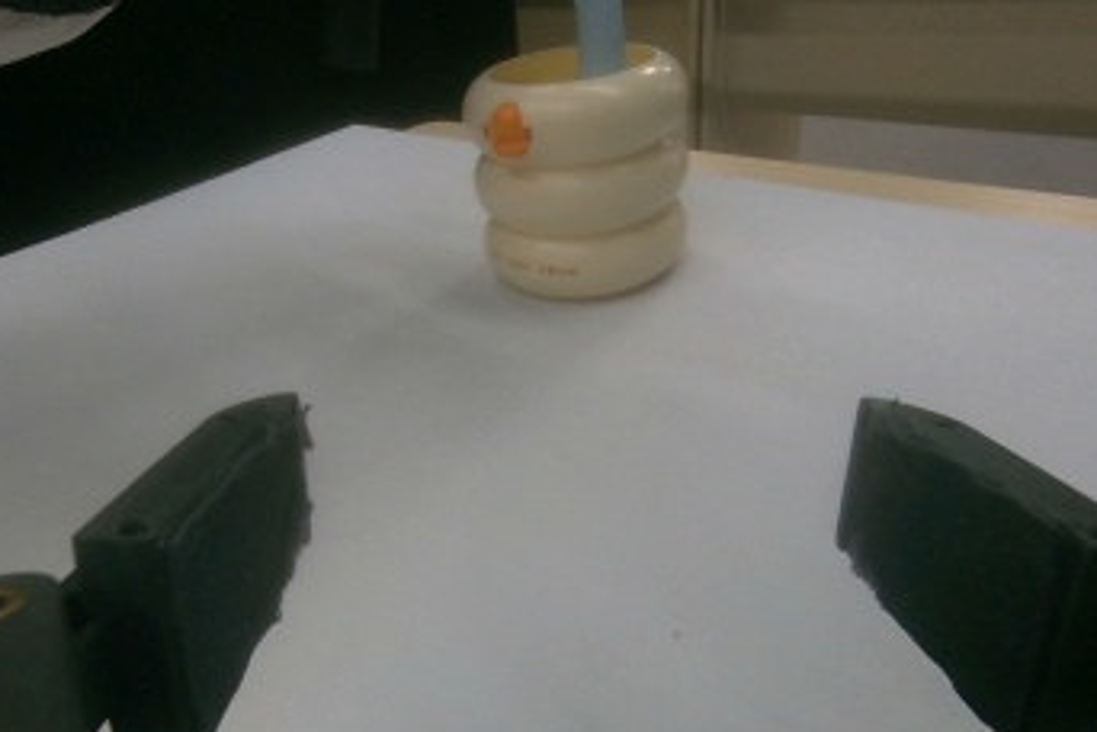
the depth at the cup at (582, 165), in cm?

29.9 centimetres

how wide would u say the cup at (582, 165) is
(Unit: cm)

9.5 centimetres

